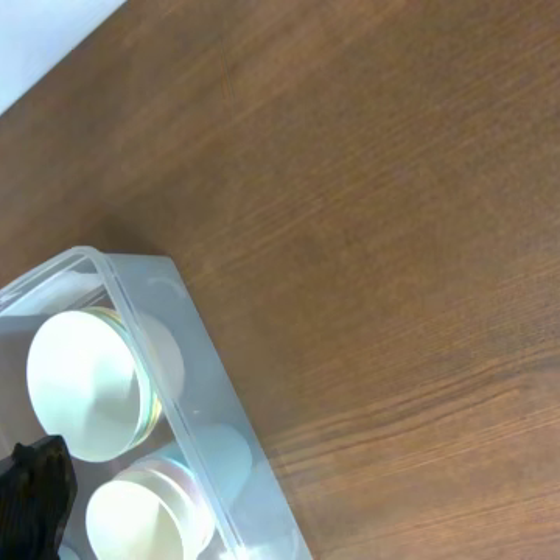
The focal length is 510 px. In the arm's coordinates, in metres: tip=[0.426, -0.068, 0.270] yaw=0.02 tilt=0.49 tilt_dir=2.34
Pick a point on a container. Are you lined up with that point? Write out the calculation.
Container: pixel (128, 285)
Where the gripper would land: (454, 301)
Gap right in the picture ≈ -0.216 m
Gap up in the picture ≈ 0.009 m
Picture right, in the arm's axes = (cos(yaw), sin(yaw)) = (cos(0.02), sin(0.02)) = (1.000, 0.020)
Picture up, in the arm's axes = (-sin(yaw), cos(yaw)) = (-0.020, 1.000)
Move = gap right × picture right + gap up × picture up = -0.216 × (1.000, 0.020) + 0.009 × (-0.020, 1.000) = (-0.216, 0.005) m
New position = tip + move = (0.426, -0.068) + (-0.216, 0.005) = (0.210, -0.063) m
Length of the move = √((-0.216)² + 0.005²) = 0.216 m
Lined up (within 0.02 m)? 0.216 ≥ 0.02, so no
